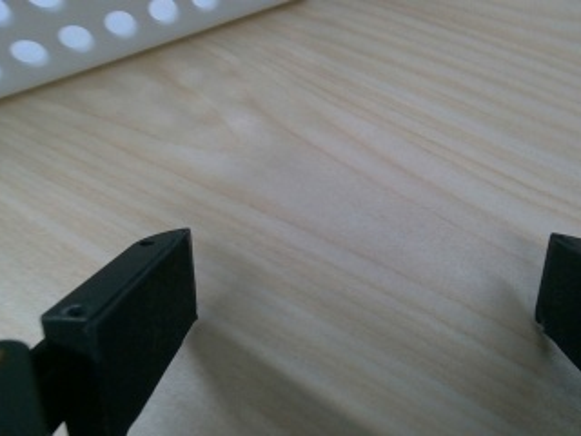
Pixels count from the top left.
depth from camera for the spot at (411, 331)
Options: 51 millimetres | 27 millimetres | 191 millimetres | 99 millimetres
99 millimetres
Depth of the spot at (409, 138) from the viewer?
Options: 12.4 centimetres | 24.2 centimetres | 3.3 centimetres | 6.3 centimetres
12.4 centimetres
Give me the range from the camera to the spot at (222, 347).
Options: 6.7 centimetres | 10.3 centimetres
10.3 centimetres
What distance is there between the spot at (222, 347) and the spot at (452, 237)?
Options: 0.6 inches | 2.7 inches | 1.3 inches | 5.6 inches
2.7 inches
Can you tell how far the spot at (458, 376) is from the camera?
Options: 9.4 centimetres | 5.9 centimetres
9.4 centimetres
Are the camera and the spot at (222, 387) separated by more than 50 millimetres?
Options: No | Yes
Yes
